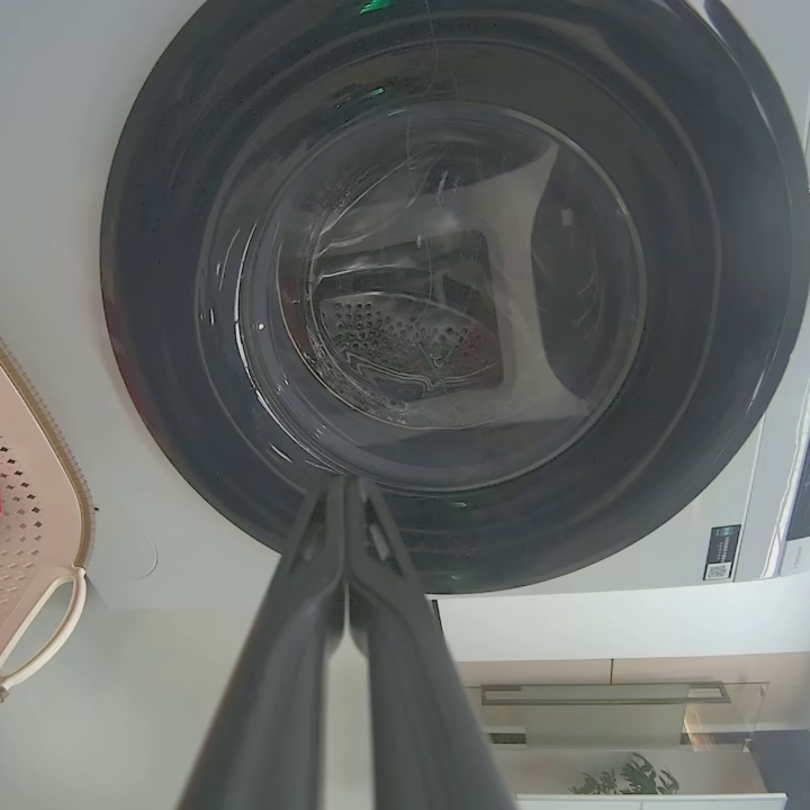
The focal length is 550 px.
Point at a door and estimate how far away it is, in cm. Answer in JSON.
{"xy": [154, 336], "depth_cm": 37.2}
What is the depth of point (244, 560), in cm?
51.2
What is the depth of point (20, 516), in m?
0.435
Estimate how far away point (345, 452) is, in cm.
47.4
